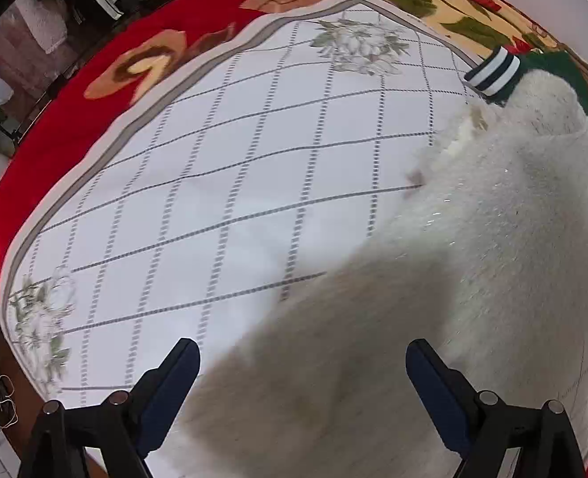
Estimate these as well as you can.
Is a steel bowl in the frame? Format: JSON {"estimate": false}
